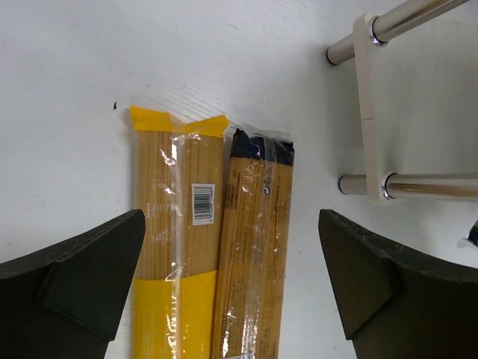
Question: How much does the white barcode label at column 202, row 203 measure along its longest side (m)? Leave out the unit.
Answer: 0.037

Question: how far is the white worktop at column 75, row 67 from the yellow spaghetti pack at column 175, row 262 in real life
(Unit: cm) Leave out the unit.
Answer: 18.9

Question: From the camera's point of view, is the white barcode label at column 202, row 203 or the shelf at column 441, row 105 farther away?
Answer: shelf

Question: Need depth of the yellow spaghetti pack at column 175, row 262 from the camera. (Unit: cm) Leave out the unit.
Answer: 25.5

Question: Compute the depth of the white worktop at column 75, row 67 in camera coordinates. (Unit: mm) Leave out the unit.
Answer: 249

